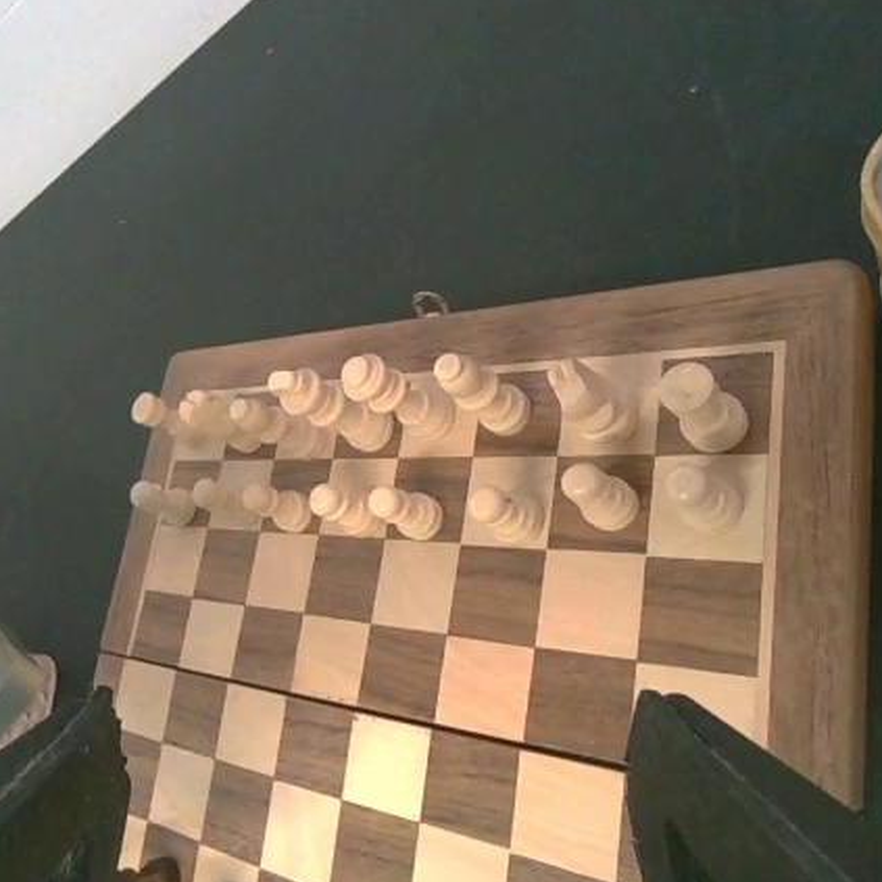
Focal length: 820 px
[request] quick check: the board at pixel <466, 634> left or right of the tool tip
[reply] right
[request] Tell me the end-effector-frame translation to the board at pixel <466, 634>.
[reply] 3.1cm to the right, 9.1cm down and 13.7cm forward.
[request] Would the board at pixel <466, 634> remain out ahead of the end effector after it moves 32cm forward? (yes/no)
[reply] No.
